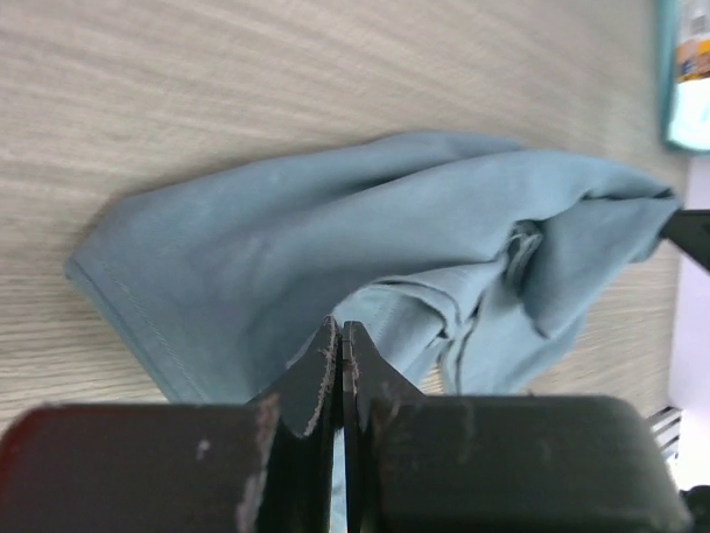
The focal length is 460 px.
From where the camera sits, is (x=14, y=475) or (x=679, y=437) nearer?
(x=14, y=475)

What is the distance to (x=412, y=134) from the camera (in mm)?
281

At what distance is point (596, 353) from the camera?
0.502 metres

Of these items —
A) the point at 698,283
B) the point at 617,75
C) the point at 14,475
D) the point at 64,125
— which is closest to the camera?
the point at 14,475

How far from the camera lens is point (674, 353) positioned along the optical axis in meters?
0.698

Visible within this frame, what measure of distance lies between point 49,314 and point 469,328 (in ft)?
0.786

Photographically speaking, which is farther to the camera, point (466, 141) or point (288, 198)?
point (466, 141)

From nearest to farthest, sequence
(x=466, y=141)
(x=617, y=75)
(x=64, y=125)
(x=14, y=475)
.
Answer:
(x=14, y=475), (x=64, y=125), (x=466, y=141), (x=617, y=75)

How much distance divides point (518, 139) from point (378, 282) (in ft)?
0.676

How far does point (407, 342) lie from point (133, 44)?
197mm

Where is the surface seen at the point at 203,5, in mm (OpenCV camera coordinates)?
(-68, -117, 203)

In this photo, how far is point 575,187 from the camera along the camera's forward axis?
0.309 metres

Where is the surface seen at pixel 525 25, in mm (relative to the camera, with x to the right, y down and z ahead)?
(137, -194, 367)

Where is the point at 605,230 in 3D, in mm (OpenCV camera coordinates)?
(172, -25, 313)

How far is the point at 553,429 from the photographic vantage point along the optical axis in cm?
3.3

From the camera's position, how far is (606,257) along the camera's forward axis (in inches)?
12.04

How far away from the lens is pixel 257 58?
222mm

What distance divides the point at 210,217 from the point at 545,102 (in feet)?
1.060

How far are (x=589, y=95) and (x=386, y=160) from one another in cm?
30.3

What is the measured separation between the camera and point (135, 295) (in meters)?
0.183

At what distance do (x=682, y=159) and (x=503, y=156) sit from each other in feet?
1.708

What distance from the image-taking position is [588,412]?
0.110 feet
